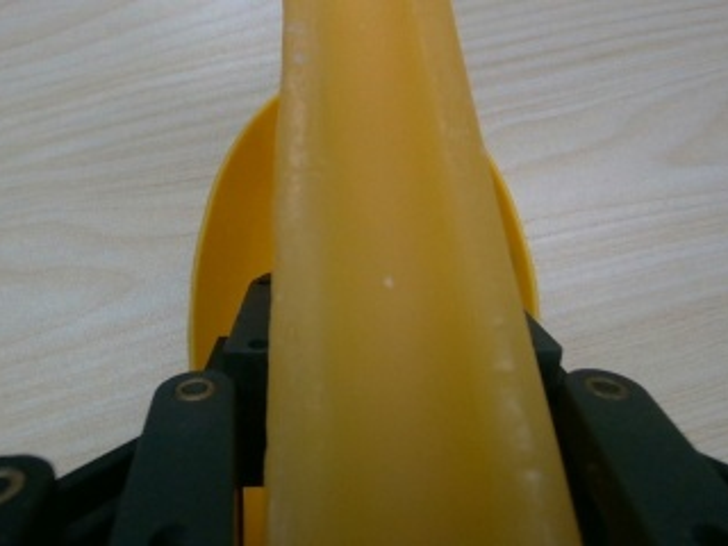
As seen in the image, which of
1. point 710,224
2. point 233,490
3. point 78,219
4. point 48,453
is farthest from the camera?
point 710,224

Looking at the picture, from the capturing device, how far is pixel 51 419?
0.147 m

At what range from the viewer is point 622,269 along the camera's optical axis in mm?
182

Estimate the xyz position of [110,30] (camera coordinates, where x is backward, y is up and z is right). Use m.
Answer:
(-0.191, 0.098, -0.102)

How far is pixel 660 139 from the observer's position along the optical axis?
0.659ft

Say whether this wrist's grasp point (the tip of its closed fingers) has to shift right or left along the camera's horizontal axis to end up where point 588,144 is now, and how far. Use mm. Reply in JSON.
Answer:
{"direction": "right", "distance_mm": 85}

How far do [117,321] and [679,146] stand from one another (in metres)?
0.219

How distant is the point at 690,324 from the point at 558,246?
51 millimetres

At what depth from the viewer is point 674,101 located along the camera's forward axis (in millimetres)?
207

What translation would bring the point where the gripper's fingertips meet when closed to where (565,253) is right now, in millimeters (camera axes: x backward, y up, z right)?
(-68, 14, 70)

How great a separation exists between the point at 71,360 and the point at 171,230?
53 millimetres

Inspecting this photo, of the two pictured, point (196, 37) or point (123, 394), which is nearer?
point (123, 394)

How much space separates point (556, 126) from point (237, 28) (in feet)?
0.437

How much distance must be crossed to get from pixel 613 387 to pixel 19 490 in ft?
0.273

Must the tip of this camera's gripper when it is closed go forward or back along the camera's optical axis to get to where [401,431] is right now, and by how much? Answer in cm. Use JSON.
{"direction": "back", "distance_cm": 5.1}

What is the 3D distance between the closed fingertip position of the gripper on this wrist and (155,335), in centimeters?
8.4

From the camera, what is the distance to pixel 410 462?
6.2cm

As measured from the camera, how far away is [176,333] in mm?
159

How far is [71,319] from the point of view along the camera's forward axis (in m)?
0.156

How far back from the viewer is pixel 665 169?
0.197m

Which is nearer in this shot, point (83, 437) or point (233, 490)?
point (233, 490)

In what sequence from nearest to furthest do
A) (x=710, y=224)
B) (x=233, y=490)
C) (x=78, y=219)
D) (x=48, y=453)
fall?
(x=233, y=490)
(x=48, y=453)
(x=78, y=219)
(x=710, y=224)

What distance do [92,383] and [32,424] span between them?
0.021 meters

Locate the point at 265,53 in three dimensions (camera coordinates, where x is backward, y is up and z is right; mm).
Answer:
(-195, 88, -40)

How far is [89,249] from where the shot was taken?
16.4 centimetres

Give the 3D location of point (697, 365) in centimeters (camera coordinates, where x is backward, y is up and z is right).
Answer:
(-17.4, -3.1, 11.2)

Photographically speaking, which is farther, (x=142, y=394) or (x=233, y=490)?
(x=142, y=394)
